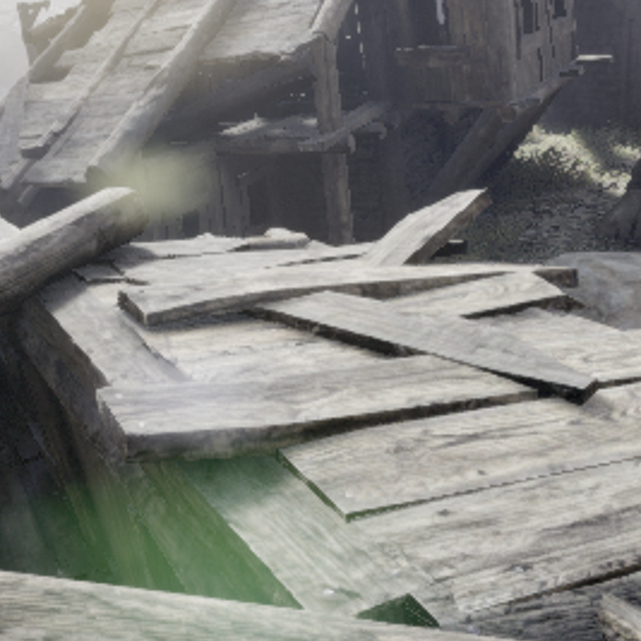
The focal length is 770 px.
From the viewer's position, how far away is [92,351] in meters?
4.11

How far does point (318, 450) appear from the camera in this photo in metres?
3.02

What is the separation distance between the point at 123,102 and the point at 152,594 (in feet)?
43.8

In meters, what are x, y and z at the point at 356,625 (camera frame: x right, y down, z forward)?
(0.06, 0.58, 1.57)

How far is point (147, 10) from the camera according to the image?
15.4 m

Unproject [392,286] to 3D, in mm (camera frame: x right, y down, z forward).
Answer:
(423, -226, 5111)

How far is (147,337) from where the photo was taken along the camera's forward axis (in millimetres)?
4132

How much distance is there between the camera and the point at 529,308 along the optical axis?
507 centimetres

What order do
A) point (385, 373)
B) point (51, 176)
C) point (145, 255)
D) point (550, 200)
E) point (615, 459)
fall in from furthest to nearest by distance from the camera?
1. point (550, 200)
2. point (51, 176)
3. point (145, 255)
4. point (385, 373)
5. point (615, 459)

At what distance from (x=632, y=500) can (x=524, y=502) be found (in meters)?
0.39

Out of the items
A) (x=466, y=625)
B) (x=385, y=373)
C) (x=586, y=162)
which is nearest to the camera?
(x=466, y=625)

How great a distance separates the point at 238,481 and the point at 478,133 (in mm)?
12668

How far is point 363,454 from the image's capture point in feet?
9.86

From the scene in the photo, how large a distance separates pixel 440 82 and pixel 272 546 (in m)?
13.3

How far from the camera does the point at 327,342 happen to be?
4.26 metres

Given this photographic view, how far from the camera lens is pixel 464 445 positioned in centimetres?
319

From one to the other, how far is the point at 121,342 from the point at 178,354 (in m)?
0.48

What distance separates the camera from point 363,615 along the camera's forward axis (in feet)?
7.39

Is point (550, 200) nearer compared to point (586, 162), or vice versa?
point (550, 200)

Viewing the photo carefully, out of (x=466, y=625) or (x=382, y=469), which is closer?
(x=466, y=625)

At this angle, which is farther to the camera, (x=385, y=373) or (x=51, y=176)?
(x=51, y=176)

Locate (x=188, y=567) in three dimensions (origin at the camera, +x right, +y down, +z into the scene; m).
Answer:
(-0.57, 1.03, 3.25)

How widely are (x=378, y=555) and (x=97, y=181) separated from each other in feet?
34.8
